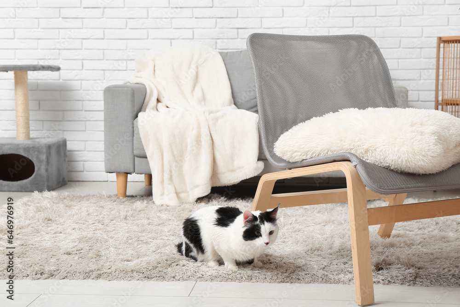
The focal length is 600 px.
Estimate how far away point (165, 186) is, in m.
3.360
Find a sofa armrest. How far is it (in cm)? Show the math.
Position in the image: (120, 125)
Edge pixels: (116, 171), (125, 84)
Apparent span = sqrt((125 - 116)^2 + (171 - 84)^2) = 87 px
Actual span ≈ 50.6 cm
Distance = focal length * actual span / apparent span = 600 * 50.6 / 87 = 349.0 cm
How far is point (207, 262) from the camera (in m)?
2.507
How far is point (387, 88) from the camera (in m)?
2.851
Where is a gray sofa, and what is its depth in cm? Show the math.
Position in the image: (131, 103)
Edge pixels: (104, 135), (403, 87)
Apparent span = sqrt((403 - 104)^2 + (135 - 87)^2) = 303 px
Actual span ≈ 174.8 cm
Distance = focal length * actual span / apparent span = 600 * 174.8 / 303 = 346.1 cm
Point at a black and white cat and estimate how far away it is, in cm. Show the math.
Position in the image: (227, 235)
Edge pixels: (177, 244), (277, 231)
Apparent span = sqrt((277 - 177)^2 + (244 - 231)^2) = 101 px
Actual span ≈ 41.4 cm
Distance = focal length * actual span / apparent span = 600 * 41.4 / 101 = 245.9 cm
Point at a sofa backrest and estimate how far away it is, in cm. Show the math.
Position in the image: (248, 83)
Edge pixels: (229, 77), (407, 101)
Apparent span = sqrt((407 - 229)^2 + (101 - 77)^2) = 180 px
Actual span ≈ 114.3 cm
Distance = focal length * actual span / apparent span = 600 * 114.3 / 180 = 381.0 cm
